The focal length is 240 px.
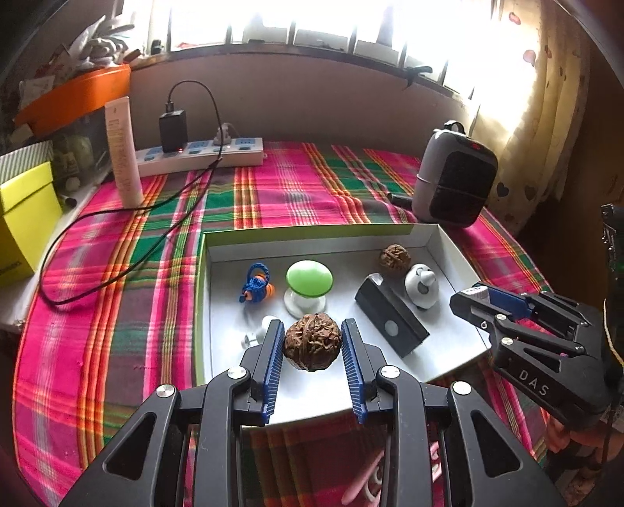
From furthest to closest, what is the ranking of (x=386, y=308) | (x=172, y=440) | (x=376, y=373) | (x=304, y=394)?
1. (x=386, y=308)
2. (x=304, y=394)
3. (x=376, y=373)
4. (x=172, y=440)

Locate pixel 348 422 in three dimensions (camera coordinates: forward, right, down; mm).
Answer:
(131, 24, 102)

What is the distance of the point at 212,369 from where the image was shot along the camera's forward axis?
5.49 inches

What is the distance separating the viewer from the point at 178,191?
0.274m

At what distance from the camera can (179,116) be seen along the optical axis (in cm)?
27.7

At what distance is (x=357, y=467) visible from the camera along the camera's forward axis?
0.109 meters

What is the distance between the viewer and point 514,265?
28.3cm

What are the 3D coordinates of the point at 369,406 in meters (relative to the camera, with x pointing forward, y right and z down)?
(0.065, 0.018, 0.044)

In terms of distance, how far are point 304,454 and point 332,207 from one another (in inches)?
10.12

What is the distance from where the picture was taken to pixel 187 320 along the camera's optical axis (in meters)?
0.164

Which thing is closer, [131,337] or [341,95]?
[131,337]

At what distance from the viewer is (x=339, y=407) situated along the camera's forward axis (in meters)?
0.136

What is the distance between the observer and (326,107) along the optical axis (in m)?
0.466

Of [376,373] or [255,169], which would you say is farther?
[255,169]

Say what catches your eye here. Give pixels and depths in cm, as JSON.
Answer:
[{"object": "walnut", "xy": [312, 342], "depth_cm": 10.2}, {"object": "white tray", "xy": [441, 241], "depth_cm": 23.7}]

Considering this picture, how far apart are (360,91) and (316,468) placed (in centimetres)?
64.1

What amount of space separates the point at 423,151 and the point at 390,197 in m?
0.393

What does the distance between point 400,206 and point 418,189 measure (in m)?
0.046
